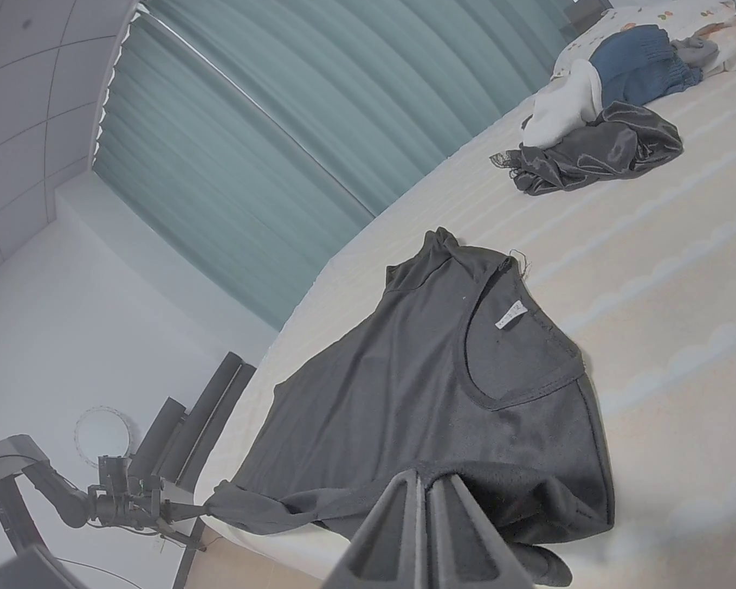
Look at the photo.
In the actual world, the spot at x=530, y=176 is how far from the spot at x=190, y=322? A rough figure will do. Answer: 270 centimeters
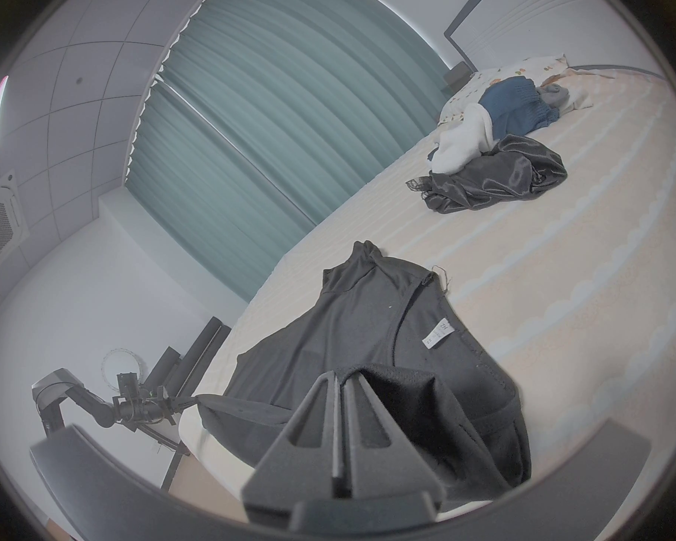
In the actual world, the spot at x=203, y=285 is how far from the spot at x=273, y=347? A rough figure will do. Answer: 239 centimeters
